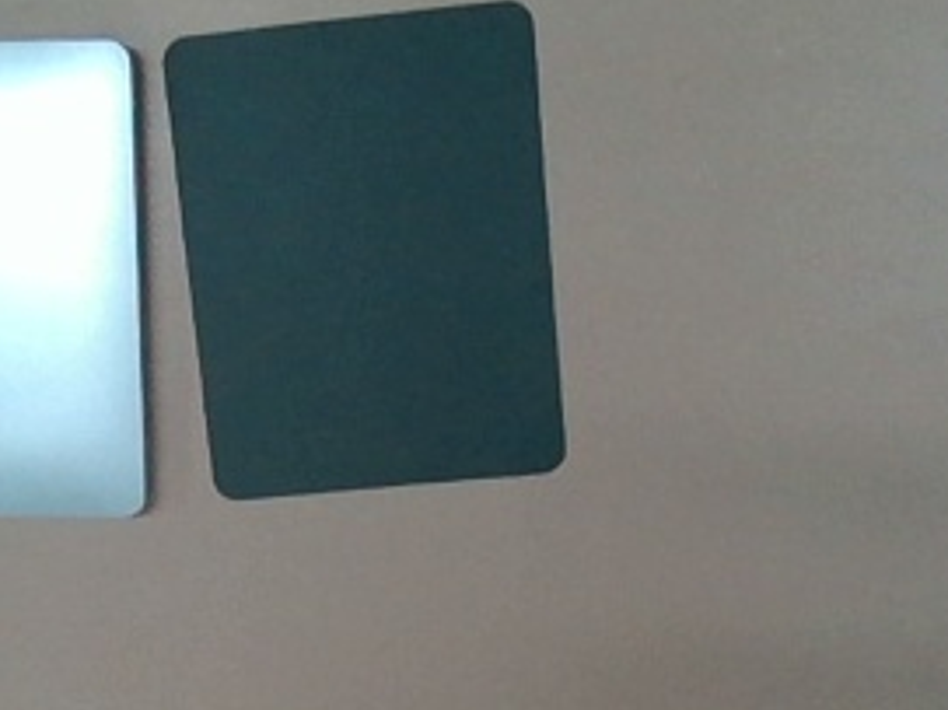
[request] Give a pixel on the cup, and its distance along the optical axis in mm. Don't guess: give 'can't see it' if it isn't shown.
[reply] can't see it
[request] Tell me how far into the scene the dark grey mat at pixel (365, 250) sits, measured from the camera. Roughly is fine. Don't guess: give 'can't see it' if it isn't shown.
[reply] 610 mm
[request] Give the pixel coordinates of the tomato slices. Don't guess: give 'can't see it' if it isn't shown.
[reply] can't see it
